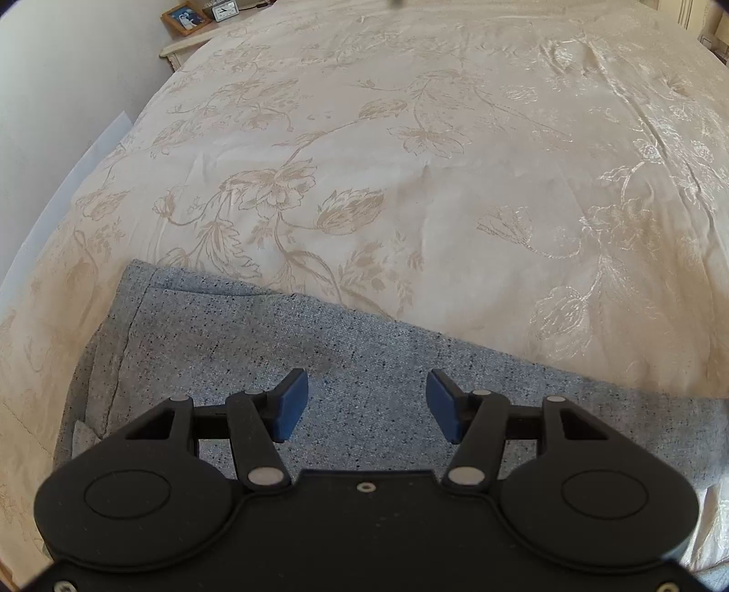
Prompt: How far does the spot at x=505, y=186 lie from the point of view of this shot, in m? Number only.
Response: 0.283

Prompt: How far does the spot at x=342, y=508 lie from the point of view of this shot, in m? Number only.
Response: 0.052

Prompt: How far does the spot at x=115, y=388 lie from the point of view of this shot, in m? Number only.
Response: 0.220

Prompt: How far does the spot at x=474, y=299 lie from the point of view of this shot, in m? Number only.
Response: 0.238

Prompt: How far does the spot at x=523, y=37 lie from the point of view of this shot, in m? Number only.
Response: 0.488

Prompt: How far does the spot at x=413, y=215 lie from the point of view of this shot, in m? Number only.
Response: 0.278

